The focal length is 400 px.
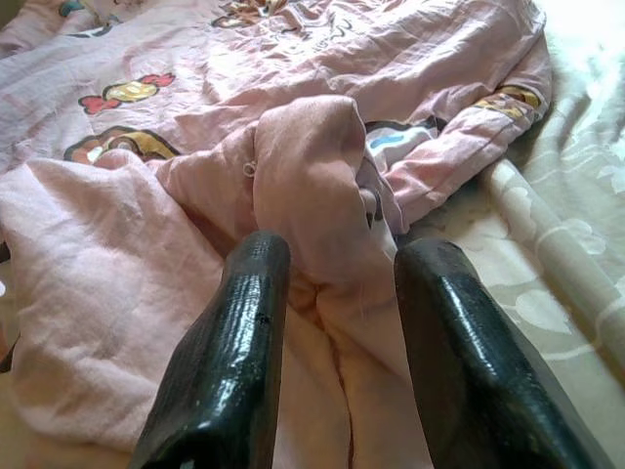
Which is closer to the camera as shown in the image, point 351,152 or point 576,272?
point 351,152

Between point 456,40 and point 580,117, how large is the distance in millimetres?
136

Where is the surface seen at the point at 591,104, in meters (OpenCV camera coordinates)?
(0.270, -0.126, 0.374)

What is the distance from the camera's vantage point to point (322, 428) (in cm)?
14.7

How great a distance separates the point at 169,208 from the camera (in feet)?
0.584

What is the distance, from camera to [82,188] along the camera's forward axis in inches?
7.06

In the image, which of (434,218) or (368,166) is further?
(434,218)

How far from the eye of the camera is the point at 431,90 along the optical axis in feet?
1.104

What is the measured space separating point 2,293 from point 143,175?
0.100 metres

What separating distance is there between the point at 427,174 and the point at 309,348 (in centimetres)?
16.0

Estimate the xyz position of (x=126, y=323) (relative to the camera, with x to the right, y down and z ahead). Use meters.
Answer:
(-0.068, 0.033, 0.144)

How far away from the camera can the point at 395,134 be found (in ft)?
1.023

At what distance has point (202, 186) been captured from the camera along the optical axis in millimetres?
175

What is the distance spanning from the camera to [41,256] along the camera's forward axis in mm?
153

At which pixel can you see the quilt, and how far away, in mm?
(312, 187), 142 mm

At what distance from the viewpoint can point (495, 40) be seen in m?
0.368

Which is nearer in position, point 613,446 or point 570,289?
point 613,446

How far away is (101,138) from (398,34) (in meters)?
0.315
